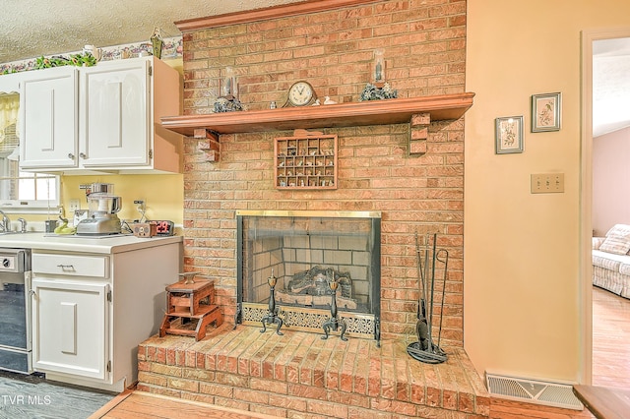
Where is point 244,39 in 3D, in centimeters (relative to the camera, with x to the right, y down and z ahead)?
(-50, -121, 216)

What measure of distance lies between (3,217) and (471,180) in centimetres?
381

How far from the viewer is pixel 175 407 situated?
1.72 m

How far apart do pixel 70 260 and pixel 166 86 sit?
1314 millimetres

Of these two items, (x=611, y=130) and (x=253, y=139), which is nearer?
(x=253, y=139)

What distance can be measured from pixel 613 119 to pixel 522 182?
443 cm

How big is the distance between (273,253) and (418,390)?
47.0 inches

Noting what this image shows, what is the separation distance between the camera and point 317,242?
205 centimetres

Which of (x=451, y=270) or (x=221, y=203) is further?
(x=221, y=203)

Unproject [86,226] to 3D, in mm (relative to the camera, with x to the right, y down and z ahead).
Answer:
(-1617, 122, 2133)

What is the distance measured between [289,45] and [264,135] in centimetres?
63

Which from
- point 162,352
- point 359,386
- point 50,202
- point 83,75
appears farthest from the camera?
point 50,202

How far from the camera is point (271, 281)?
202 centimetres

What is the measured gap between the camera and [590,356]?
1.71 meters

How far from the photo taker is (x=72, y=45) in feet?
8.42

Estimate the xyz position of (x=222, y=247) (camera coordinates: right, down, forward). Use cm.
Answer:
(-67, 28, 221)

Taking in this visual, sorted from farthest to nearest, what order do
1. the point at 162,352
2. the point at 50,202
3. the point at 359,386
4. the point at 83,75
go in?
1. the point at 50,202
2. the point at 83,75
3. the point at 162,352
4. the point at 359,386

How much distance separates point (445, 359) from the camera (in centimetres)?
166

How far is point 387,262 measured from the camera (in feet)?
6.33

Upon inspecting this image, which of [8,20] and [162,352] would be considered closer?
[162,352]

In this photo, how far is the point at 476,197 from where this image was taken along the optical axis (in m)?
1.84

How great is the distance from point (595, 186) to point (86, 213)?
7664 mm

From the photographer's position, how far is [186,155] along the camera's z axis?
7.49ft
